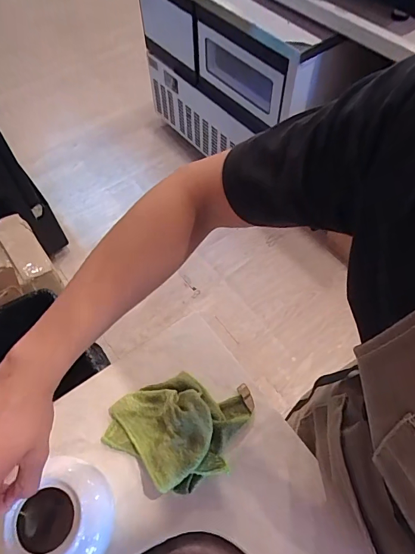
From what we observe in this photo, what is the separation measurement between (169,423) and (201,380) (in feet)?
0.278

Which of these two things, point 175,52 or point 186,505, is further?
point 175,52

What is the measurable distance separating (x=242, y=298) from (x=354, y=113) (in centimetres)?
138.8

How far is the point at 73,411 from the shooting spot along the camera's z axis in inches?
21.57

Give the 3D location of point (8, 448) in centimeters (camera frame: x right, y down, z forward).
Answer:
(-17.4, 14.9, 34.2)

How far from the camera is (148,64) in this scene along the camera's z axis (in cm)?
203.8

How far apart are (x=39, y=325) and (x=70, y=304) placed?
0.115 feet

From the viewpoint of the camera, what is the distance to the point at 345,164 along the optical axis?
0.281m

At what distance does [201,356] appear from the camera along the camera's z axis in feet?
1.914

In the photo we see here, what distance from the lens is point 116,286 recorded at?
0.397 m

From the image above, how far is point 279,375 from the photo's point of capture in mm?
1459

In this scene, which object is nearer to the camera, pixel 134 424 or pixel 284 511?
pixel 284 511

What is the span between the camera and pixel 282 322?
159.3cm

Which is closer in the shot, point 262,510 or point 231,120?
point 262,510

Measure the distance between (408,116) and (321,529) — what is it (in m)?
0.448

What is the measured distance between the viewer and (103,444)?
1.704 feet

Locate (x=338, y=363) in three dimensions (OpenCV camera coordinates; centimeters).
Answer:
(48.6, 32.2, 145.6)

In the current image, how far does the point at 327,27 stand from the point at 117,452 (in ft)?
4.123

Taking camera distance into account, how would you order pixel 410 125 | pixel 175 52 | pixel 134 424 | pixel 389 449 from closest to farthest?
pixel 410 125 → pixel 389 449 → pixel 134 424 → pixel 175 52

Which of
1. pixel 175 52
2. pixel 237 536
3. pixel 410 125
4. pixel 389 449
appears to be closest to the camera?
pixel 410 125

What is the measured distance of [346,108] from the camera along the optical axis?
28.0cm

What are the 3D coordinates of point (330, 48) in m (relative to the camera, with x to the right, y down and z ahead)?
(0.384, -0.714, 1.227)

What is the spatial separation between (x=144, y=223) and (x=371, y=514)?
14.86 inches
